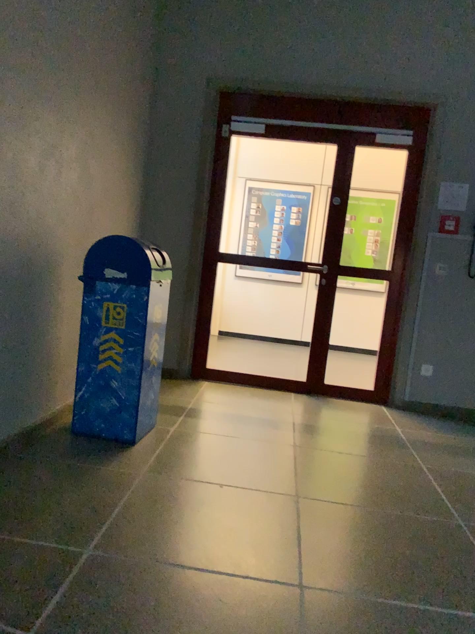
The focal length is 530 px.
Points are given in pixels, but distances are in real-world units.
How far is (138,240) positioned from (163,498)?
247 centimetres

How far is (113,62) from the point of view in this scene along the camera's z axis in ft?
10.9

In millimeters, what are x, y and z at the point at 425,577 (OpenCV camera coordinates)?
(667, 942, 1856)

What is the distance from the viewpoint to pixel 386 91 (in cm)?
412

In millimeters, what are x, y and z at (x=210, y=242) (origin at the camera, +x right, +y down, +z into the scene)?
(-219, -559, 4367)

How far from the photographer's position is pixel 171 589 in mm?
1622

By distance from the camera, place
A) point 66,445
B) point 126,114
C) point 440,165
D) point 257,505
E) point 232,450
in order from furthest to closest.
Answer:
point 440,165 > point 126,114 > point 232,450 > point 66,445 > point 257,505

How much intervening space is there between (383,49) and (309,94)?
2.12 ft

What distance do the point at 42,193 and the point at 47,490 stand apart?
1380 millimetres

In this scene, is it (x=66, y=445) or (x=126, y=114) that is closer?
(x=66, y=445)

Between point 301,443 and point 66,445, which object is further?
point 301,443

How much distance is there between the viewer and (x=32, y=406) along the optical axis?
8.93ft

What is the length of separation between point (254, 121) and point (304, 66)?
566 millimetres

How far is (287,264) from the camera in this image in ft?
14.5

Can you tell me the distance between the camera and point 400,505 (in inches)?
95.6

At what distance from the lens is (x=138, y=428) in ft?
9.28

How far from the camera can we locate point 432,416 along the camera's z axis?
4027 millimetres

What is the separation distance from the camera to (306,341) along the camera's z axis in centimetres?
442

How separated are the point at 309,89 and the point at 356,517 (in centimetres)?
328

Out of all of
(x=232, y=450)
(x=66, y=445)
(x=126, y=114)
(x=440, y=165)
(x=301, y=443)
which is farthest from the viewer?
(x=440, y=165)

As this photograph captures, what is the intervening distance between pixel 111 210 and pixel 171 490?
6.57 feet

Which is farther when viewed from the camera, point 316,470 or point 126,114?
point 126,114

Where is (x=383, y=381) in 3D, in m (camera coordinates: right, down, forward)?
(1.20, 0.58, 4.30)
